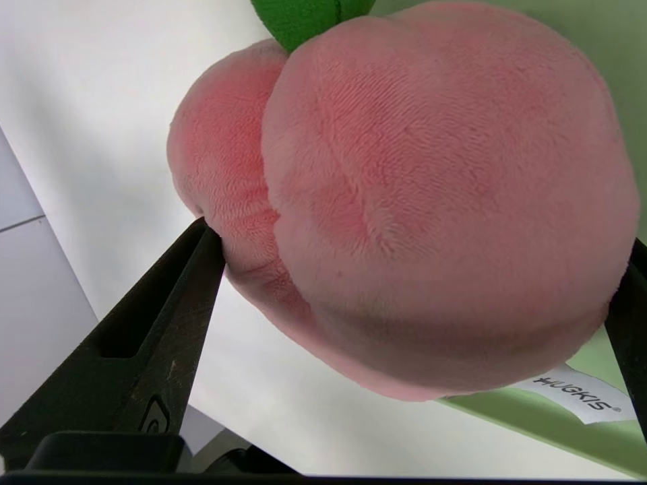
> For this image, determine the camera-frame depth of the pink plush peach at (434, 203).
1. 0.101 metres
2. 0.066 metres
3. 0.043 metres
2
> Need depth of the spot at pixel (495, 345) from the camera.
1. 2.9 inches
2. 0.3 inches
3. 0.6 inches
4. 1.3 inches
1
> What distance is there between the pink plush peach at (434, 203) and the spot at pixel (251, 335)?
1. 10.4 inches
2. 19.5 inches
1
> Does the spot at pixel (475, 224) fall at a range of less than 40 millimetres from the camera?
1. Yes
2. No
2
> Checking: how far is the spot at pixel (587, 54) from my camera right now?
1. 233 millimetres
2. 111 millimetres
2
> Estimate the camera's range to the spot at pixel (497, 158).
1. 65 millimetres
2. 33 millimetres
1
